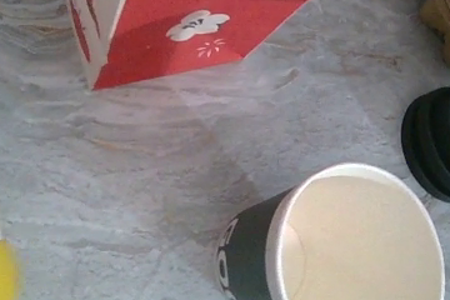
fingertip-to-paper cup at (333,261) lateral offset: Right by 2 inches
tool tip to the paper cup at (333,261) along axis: 6 inches
